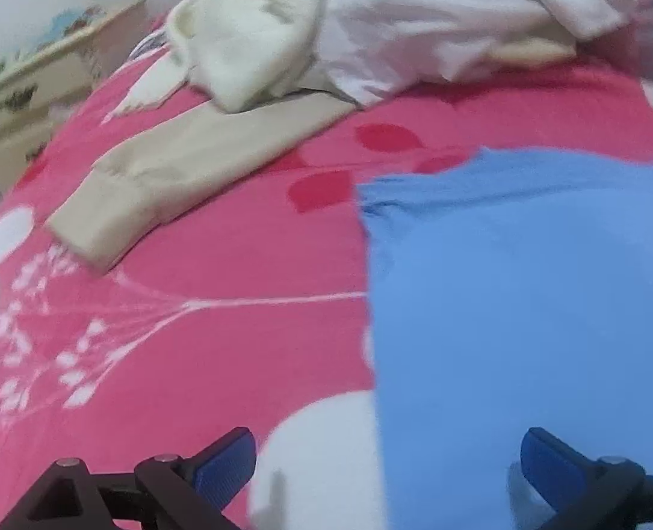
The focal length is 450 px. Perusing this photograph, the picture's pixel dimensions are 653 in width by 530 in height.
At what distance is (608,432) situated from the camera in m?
0.159

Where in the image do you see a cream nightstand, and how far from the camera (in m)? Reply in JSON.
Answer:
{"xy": [30, 98], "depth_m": 0.972}

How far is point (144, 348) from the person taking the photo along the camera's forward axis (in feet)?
0.826

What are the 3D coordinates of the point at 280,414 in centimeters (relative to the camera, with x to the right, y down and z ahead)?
(-2.3, 7.1, 20.9)

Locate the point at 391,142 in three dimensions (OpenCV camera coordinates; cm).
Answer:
(5.1, -10.1, 36.2)

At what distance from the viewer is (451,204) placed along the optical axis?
0.905 feet

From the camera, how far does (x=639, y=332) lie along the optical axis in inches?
7.34

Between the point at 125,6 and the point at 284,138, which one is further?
the point at 125,6

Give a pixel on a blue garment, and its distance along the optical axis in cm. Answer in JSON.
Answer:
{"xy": [560, 308], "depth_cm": 20.8}

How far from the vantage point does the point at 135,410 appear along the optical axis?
0.733 feet

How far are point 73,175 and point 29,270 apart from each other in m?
0.134

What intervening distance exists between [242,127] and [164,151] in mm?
74

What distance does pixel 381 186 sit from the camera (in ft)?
0.937

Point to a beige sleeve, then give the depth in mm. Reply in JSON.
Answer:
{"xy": [186, 170], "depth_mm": 352}

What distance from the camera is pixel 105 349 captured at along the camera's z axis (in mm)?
256

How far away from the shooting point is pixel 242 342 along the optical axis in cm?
24.4

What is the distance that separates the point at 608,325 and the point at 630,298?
0.024 metres

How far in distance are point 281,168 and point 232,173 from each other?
40 mm

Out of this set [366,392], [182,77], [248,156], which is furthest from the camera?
[182,77]

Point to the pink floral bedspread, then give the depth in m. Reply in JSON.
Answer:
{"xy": [174, 308], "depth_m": 0.269}

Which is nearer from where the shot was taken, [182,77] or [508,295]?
[508,295]
